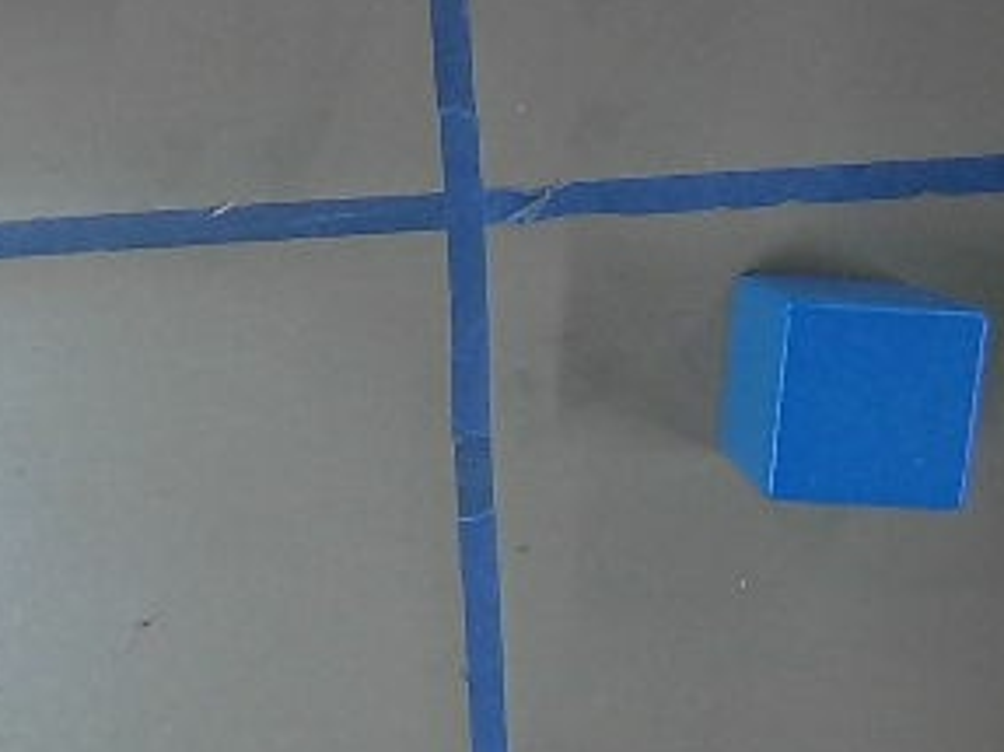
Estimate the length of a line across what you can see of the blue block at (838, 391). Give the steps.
Actual span ≈ 6.1 cm
Endpoints: (729, 382), (976, 403)
Apparent span = sqrt((976 - 729)^2 + (403 - 382)^2) = 248 px
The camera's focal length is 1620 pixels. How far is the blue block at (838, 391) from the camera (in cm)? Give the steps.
Depth = focal length * actual span / apparent span = 1620 * 6.1 / 248 = 39.8 cm
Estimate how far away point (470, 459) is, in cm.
43.9
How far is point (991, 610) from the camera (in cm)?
44.3
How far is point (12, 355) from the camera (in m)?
0.44
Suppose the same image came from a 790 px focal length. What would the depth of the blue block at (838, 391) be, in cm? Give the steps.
Depth = focal length * actual span / apparent span = 790 * 6.1 / 248 = 19.4 cm
